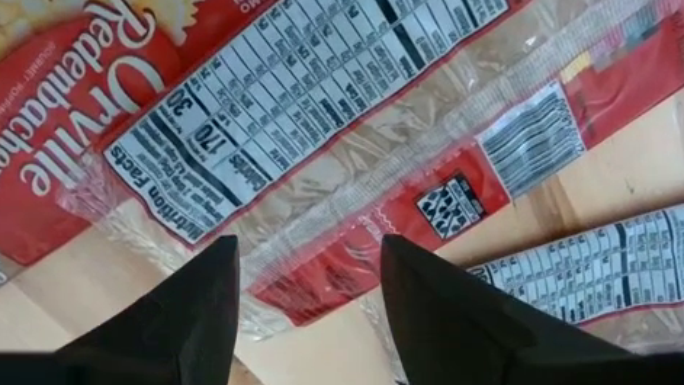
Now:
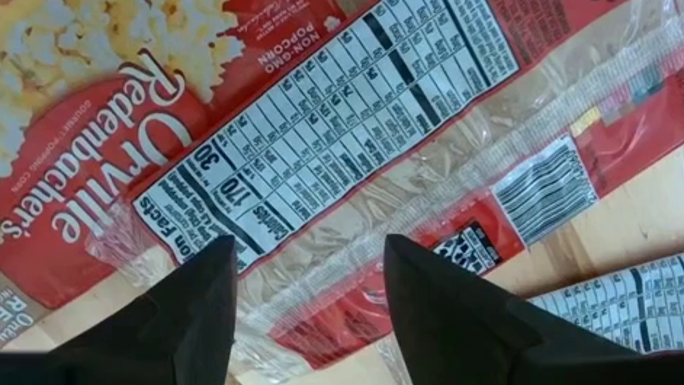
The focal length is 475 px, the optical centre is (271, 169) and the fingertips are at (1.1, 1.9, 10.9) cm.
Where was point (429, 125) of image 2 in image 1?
[413, 69]
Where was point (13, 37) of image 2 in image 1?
out of view
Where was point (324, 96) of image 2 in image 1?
[302, 36]
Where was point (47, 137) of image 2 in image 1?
[9, 82]
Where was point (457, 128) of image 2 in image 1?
[442, 73]
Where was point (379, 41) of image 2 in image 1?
out of view
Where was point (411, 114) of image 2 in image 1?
[394, 56]
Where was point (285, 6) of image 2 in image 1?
out of view
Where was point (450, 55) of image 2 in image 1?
out of view
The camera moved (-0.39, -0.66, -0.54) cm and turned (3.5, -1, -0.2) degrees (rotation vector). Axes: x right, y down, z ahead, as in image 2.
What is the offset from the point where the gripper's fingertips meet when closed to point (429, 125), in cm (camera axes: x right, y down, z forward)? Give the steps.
Same point in image 1: (413, 69)
Lens distortion: small
Without the rotation = (413, 69) rotated by (-3.5, 1, 0.2) degrees = (421, 99)
Disparity in y = 99 − 125 = -26 px
Pixels from centre = 99 − 169 = -70 px
Depth = (focal length × move down − pixels from centre × move ahead) / disparity = (475 × (-0.66) − (-70) × (-0.54)) / (-26) = (-313.5 − 37.8) / (-26) = -351.3 / (-26) = 13.5 cm
Right of the camera = (x − centre x) × depth / focal length = (429 − 271) × 13.5 / 475 = 4.5 cm
Down from the camera = (y − centre y) × depth / focal length = (125 − 169) × 13.5 / 475 = -1.3 cm
Offset = (right, down, depth) − fingertips = (4.5, -1.3, 13.5) − (1.1, 1.9, 10.9) = (3.4, -3.2, 2.6) cm
If I closed now, would that point be between the fingertips? no
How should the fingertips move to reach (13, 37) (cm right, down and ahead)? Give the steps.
Same point in image 1: out of view, so can't triangulate
Depth by eye ≈ 11.7 cm
Right of the camera = (x − centre x) × depth / focal length = (13 − 271) × 11.7 / 475 = -6.4 cm
Down from the camera = (y − centre y) × depth / focal length = (37 − 169) × 11.7 / 475 = -3.3 cm
Offset = (right, down, depth) − fingertips = (-6.4, -3.3, 11.7) − (1.1, 1.9, 10.9) = (-7.5, -5.2, 0.8) cm
If I closed now, would that point be between the fingertips? no
